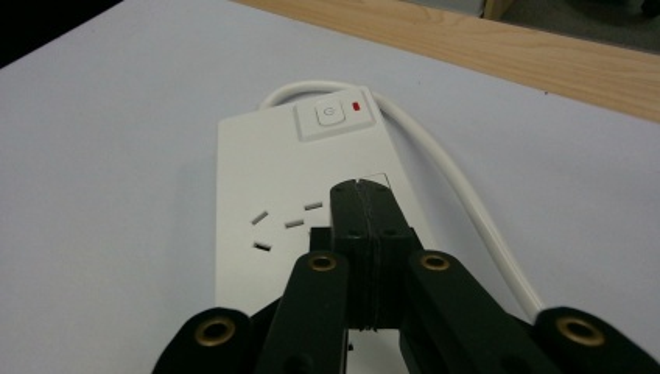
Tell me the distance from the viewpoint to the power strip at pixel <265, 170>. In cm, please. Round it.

Depth: 16 cm.

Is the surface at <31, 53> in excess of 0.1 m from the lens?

yes

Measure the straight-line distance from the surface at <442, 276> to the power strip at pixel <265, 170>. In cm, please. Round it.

Around 11 cm, point to point.

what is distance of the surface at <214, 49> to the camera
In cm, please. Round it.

28 cm or so.

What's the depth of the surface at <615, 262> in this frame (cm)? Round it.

Depth: 14 cm.

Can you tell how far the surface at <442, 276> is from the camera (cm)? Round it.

Roughly 7 cm from the viewpoint.

